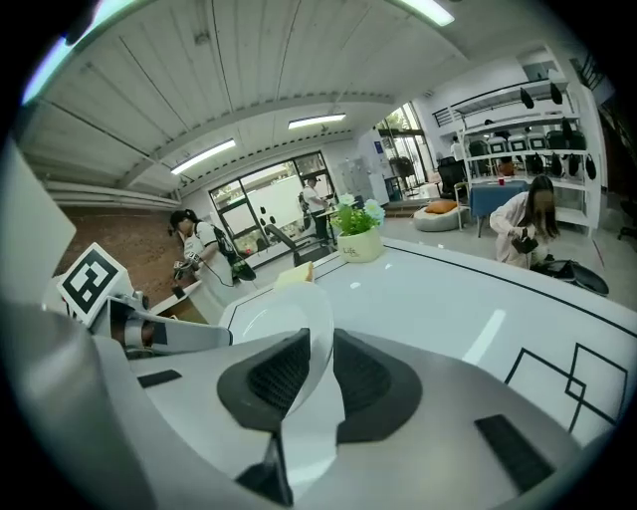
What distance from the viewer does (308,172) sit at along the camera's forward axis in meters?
4.043

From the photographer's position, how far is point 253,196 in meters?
3.896

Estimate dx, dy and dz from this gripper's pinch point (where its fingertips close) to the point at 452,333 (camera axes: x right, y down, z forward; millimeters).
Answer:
(165, 38, 28)

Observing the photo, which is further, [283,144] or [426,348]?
[283,144]

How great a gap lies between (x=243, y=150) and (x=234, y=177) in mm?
820

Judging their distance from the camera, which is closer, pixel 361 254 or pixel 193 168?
pixel 361 254

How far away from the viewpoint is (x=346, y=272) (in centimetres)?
38.4

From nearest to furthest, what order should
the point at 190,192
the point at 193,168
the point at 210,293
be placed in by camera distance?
1. the point at 210,293
2. the point at 193,168
3. the point at 190,192

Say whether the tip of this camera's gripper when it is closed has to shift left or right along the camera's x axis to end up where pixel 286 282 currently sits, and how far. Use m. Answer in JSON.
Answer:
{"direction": "left", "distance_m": 0.082}

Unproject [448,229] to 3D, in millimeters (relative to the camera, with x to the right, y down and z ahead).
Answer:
(1985, -436, 1904)

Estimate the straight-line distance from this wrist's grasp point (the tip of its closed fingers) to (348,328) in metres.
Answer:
0.136

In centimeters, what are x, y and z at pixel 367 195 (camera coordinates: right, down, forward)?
(140.2, -185.3, 419.7)

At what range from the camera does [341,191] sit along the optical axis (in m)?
4.098

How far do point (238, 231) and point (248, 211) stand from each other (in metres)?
0.639

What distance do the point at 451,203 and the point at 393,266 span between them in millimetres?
2689

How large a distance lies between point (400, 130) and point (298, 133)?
3846mm

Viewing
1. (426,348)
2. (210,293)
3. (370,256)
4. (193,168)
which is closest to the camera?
(426,348)

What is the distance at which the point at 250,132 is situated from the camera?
2.350 metres

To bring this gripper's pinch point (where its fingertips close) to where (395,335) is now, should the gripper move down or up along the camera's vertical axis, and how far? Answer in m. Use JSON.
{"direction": "down", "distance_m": 0.049}

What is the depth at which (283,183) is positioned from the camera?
4.074 metres

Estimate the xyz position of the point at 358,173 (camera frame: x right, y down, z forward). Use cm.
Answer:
(111.0, -245.8, 399.7)

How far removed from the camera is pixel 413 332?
0.539ft

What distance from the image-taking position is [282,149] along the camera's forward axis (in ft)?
11.589

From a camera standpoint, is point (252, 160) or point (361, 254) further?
point (252, 160)

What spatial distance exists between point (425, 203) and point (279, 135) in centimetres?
380.2

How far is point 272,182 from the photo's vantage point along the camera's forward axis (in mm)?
3970

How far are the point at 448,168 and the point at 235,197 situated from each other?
5143 millimetres
